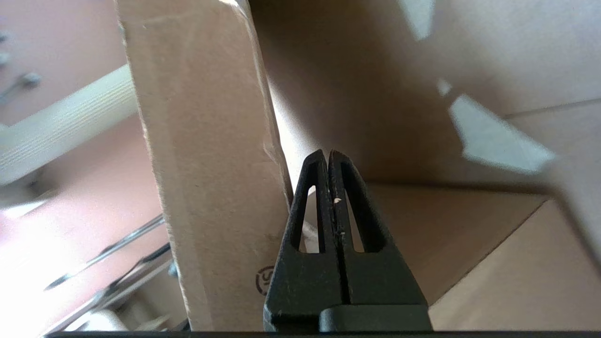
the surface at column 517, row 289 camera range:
14cm
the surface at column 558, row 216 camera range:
16cm
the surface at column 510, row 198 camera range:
18cm
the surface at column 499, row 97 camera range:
16cm
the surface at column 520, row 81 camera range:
14cm
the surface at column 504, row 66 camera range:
14cm
